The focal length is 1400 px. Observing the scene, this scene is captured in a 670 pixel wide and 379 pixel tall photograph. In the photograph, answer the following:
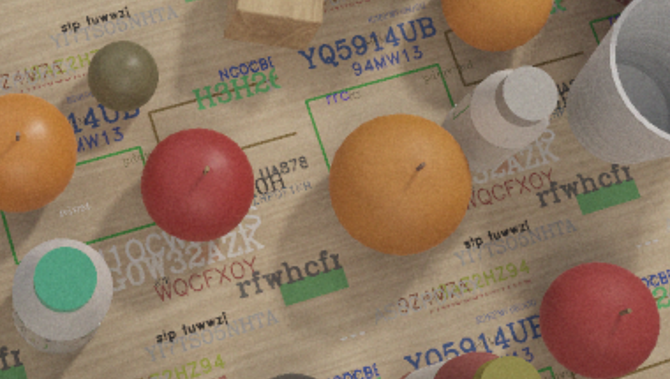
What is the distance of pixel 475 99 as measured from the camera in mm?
770

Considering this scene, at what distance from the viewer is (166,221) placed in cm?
73.7

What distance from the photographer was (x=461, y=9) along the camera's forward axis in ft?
2.625

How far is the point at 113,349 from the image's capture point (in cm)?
75.5

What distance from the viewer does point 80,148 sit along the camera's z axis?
0.775 m

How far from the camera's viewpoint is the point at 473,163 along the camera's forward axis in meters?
0.813

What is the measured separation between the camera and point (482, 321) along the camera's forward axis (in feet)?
2.643

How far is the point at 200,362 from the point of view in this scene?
2.507ft

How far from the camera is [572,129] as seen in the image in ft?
2.765
